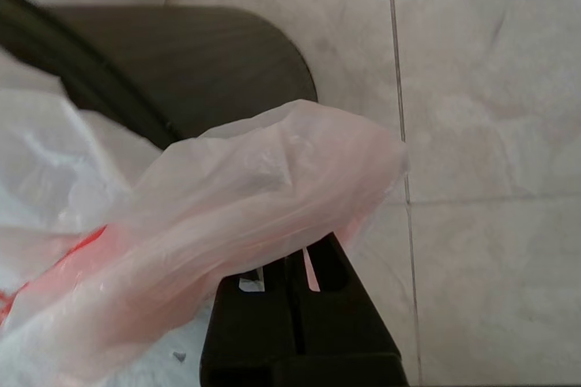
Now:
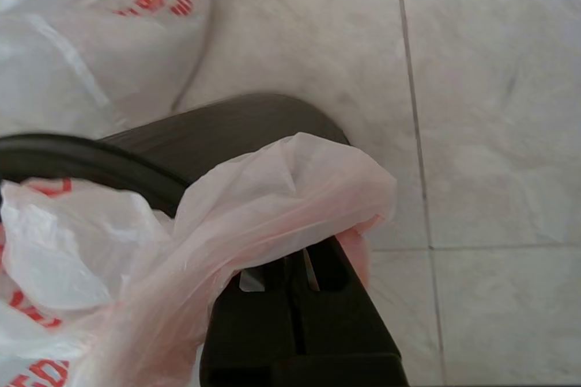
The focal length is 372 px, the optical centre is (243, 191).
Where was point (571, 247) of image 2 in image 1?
[545, 199]
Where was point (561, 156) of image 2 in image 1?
[543, 105]
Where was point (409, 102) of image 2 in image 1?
[391, 48]
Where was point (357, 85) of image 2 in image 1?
[337, 29]
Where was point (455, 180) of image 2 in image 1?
[435, 132]
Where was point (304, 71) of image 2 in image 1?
[281, 13]
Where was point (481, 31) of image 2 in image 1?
out of view
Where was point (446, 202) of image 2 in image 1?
[425, 155]
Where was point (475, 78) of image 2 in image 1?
[460, 21]
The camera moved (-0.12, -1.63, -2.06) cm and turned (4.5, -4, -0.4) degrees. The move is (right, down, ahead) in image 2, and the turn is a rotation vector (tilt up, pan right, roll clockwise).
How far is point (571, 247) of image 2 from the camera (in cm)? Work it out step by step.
In image 1: (545, 199)
Lens distortion: small
Without the rotation = (545, 199) rotated by (-4.5, 4, 0.4) degrees = (592, 232)
Disparity in x = 592 - 571 = 21 px
Pixels from centre = 592 - 243 = 349 px
Depth = (focal length * move right - pixels from centre * move ahead) / disparity = (372 * (-0.12) - 349 * (-2.06)) / 21 = (-44.64 - (-718.94)) / 21 = 674.3 / 21 = 32.1 cm
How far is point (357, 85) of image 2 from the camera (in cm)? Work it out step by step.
In image 1: (337, 29)
Lens distortion: small
Without the rotation = (337, 29) rotated by (-4.5, 4, 0.4) degrees = (363, 61)
Disparity in y = 61 - 85 = -24 px
Pixels from centre = 61 - 191 = -130 px
Depth = (focal length * move down - pixels from centre * move ahead) / disparity = (372 * (-1.63) - (-130) * (-2.06)) / (-24) = (-606.36 - 267.8) / (-24) = -874.16 / (-24) = 36.4 cm
